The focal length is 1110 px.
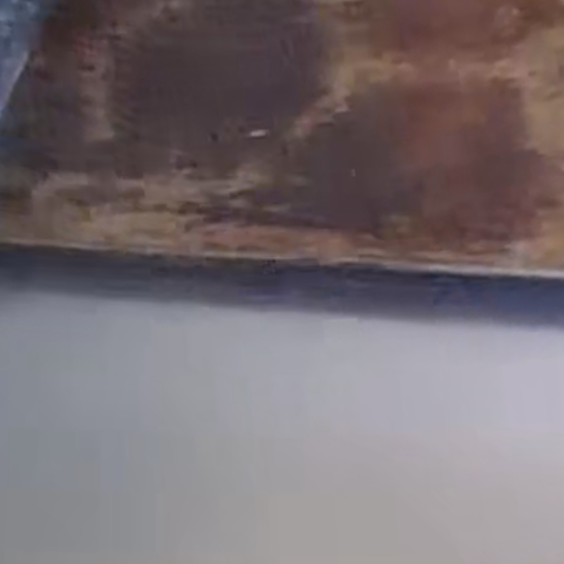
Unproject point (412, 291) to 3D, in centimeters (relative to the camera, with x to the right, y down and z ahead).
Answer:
(8.3, 0.5, 70.4)

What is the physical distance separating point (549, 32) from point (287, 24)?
7.97 inches

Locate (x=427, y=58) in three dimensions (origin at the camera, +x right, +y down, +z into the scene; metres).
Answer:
(0.111, -0.170, 0.831)

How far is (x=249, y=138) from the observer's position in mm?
799

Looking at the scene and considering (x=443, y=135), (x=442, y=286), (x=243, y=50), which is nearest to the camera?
(x=442, y=286)

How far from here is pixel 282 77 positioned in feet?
2.72

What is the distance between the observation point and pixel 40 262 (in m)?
0.74

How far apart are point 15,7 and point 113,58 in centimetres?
8.7

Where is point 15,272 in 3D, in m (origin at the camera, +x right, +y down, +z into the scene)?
(-0.178, -0.007, 0.743)

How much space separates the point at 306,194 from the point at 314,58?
0.431 ft

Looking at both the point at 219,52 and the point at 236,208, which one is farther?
the point at 219,52

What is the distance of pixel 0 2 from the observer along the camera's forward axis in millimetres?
834

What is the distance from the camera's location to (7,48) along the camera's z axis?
2.743ft

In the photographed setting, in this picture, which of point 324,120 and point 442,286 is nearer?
point 442,286

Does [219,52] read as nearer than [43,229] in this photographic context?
No

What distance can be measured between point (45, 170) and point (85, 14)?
0.16 meters

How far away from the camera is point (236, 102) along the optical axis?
0.82m

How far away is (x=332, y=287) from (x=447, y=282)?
73 millimetres

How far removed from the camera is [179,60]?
85.5 centimetres

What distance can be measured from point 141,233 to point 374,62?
0.23 meters

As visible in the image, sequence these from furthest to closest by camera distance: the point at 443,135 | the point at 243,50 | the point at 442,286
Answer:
the point at 243,50
the point at 443,135
the point at 442,286

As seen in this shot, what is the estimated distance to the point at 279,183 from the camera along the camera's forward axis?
77.6 centimetres

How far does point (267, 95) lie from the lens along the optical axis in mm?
819
